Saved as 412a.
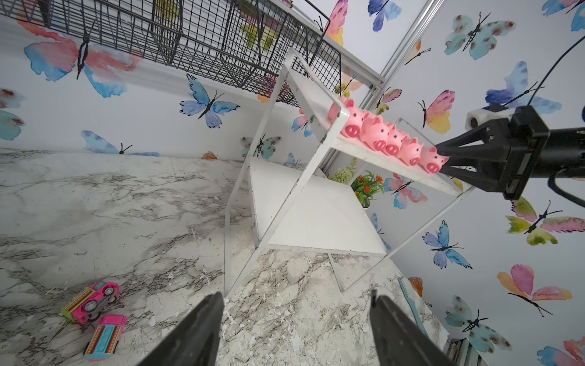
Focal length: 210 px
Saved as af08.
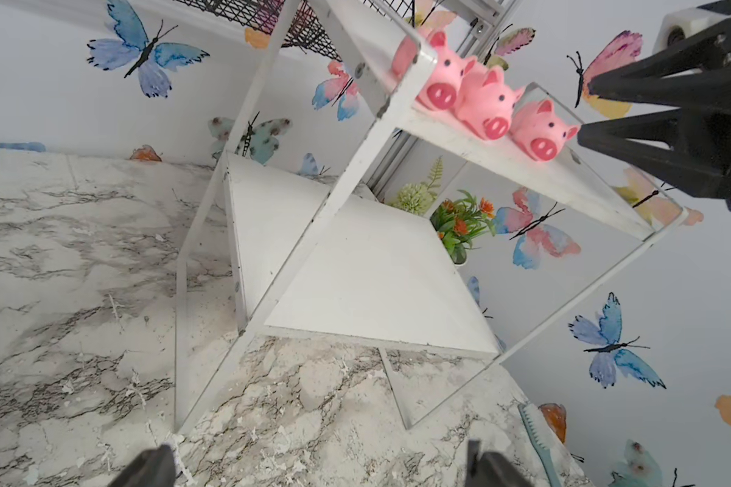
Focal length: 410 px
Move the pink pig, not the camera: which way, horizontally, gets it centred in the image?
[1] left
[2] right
[1] left
